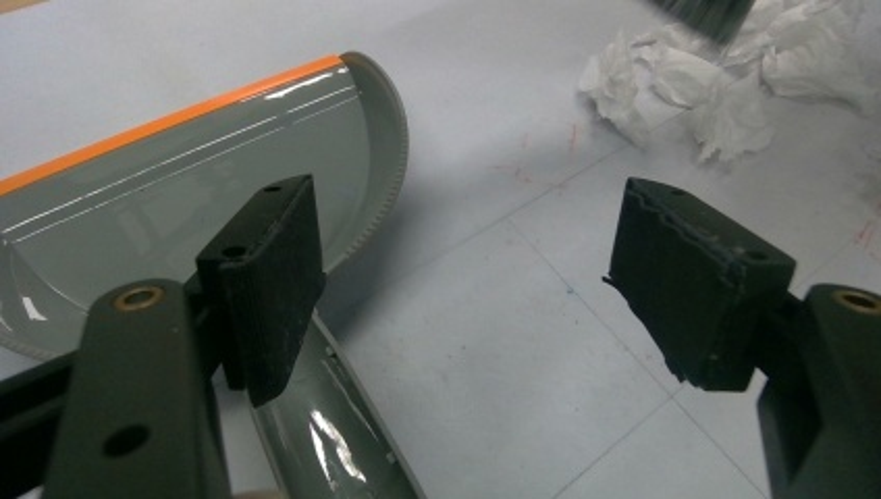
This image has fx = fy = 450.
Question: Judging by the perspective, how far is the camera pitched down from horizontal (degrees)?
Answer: 58 deg.

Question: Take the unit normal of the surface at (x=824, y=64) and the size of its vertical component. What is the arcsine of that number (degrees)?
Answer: 84 deg.

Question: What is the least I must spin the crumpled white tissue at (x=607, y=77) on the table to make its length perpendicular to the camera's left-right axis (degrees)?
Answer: 5 deg.

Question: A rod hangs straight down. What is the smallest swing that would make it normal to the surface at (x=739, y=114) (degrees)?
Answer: 4 deg.

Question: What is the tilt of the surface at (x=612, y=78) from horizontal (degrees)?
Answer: 2 deg.

